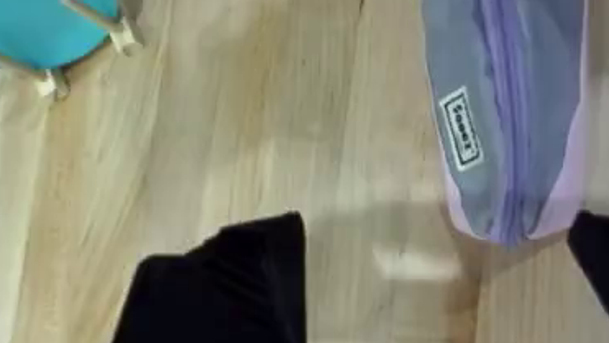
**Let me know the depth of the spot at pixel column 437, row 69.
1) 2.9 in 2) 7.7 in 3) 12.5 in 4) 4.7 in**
3

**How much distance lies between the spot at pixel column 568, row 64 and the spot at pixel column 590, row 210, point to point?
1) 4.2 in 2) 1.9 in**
1

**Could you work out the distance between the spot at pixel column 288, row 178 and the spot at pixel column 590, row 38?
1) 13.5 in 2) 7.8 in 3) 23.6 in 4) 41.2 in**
2

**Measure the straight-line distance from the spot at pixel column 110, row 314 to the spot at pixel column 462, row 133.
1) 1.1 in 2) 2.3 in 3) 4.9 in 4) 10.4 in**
4

